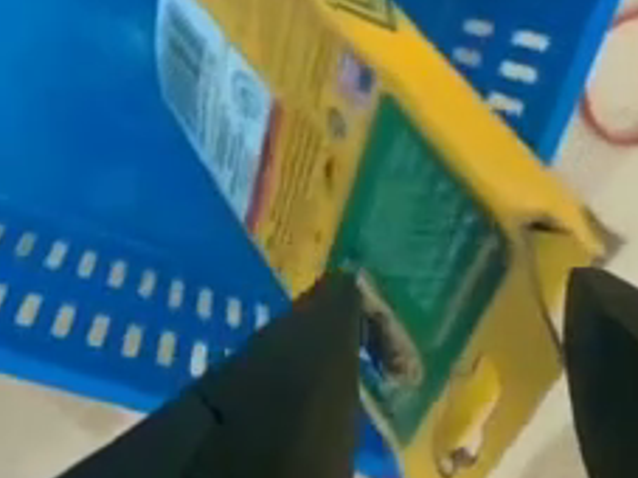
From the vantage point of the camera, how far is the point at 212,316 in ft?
0.705

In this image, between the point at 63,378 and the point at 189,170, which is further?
the point at 189,170

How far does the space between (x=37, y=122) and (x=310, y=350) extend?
149 mm

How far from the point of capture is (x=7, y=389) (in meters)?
0.232

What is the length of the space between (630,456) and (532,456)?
17.8 centimetres

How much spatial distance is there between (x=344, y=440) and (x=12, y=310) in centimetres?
11.0

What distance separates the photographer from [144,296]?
20.9 centimetres

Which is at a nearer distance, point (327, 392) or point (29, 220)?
point (327, 392)

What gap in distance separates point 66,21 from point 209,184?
5.0cm

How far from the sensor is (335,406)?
8.6cm

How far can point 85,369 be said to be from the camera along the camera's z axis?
17.5 centimetres

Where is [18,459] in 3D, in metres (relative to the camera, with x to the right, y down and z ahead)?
(-0.074, 0.054, 0.237)

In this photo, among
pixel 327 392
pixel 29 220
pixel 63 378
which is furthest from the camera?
pixel 29 220

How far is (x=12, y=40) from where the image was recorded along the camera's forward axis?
0.208m

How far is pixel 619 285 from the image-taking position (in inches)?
3.89

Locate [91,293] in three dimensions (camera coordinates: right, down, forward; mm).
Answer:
(-48, 11, 200)

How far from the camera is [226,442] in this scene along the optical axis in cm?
6.7

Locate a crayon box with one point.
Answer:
[369,212]
